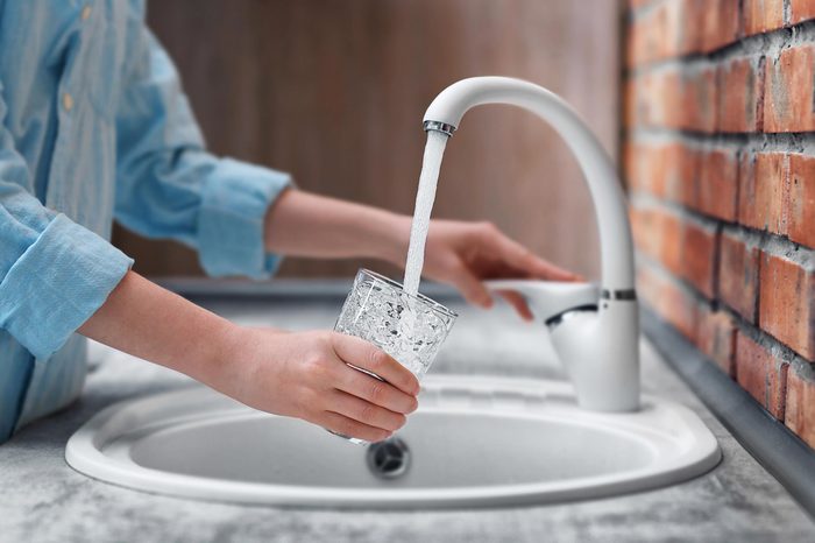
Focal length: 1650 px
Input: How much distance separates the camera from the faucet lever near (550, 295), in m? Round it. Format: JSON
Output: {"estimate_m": 1.42}
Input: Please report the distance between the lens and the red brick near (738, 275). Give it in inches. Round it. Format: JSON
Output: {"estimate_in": 54}
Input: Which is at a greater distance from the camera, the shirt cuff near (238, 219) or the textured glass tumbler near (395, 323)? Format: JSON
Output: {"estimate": "shirt cuff"}
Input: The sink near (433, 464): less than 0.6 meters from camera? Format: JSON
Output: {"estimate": false}
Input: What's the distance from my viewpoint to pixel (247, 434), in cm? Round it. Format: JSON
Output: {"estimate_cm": 143}
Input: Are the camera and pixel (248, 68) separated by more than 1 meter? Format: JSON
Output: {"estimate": true}
